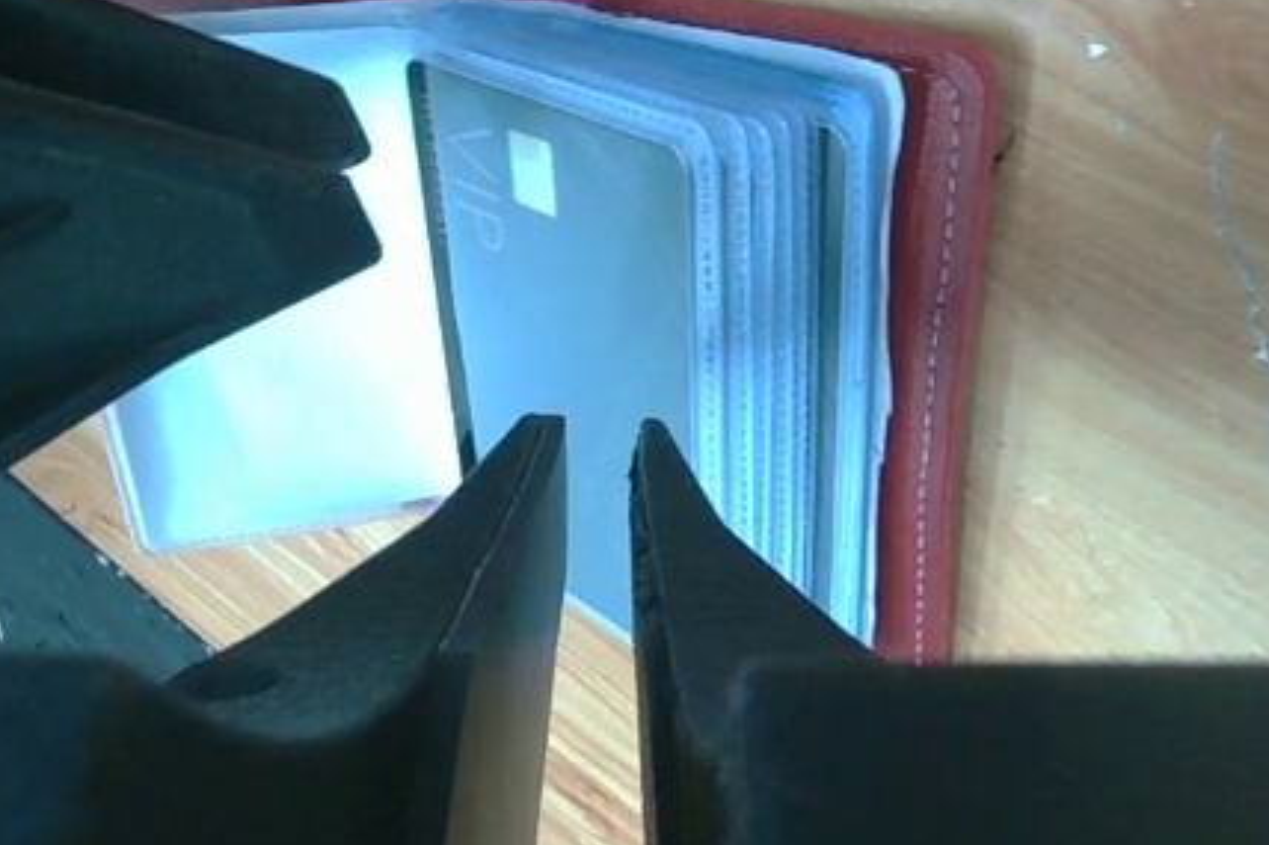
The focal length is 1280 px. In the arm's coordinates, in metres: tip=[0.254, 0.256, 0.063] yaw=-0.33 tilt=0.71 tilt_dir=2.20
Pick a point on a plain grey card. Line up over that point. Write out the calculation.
Plain grey card: at (561, 197)
Where the gripper would land: (685, 373)
Gap right in the image ≈ -0.021 m
Gap up in the image ≈ 0.018 m
Image right, in the arm's axes = (cos(yaw), sin(yaw)) = (cos(-0.33), sin(-0.33)) = (0.946, -0.324)
Image up, in the arm's axes = (-sin(yaw), cos(yaw)) = (0.324, 0.946)
Move = gap right · image right + gap up · image up = -0.021 · (0.946, -0.324) + 0.018 · (0.324, 0.946) = (-0.014, 0.024) m
Target = tip + move = (0.254, 0.256) + (-0.014, 0.024) = (0.240, 0.280) m
Length of the move = √((-0.014)² + 0.024²) = 0.028 m
Lined up already (within 0.02 m)? 0.028 ≥ 0.02, so no
